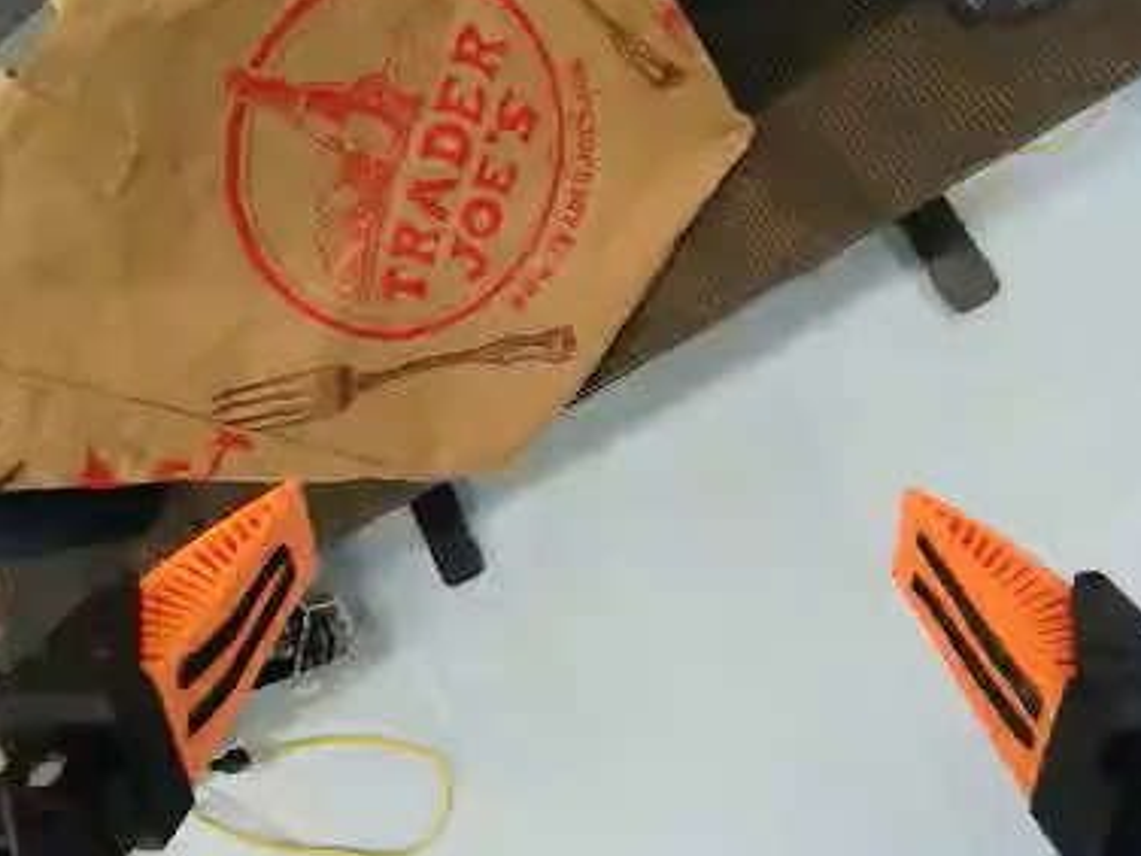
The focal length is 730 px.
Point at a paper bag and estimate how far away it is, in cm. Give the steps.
Position in the image: (365, 125)
Edges: (55, 4), (591, 371)
Apparent size = sqrt((591 - 55)^2 + (371 - 4)^2) = 650 px
Real size: about 32.1 cm
Depth = focal length * real size / apparent size = 730 * 32.1 / 650 = 36.1 cm
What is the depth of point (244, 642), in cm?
14.4
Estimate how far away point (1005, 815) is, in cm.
90.3
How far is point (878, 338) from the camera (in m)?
1.06
